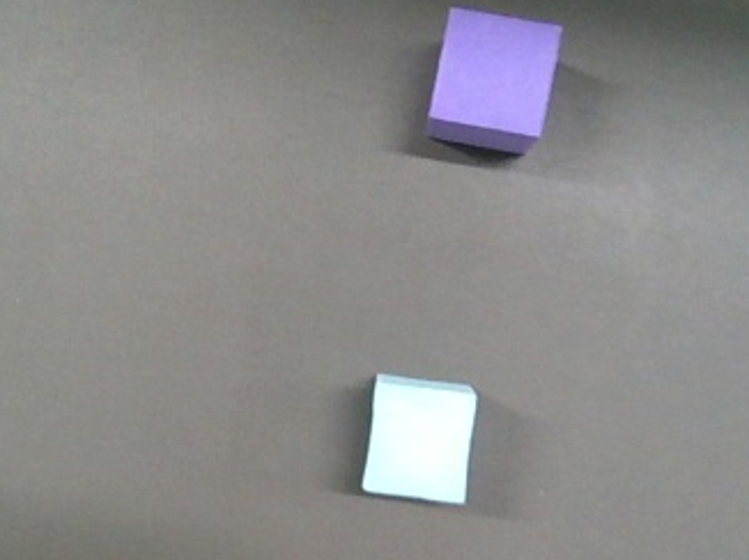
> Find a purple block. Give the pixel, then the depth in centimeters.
<497, 76>, 48 centimeters
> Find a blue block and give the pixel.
<421, 439>
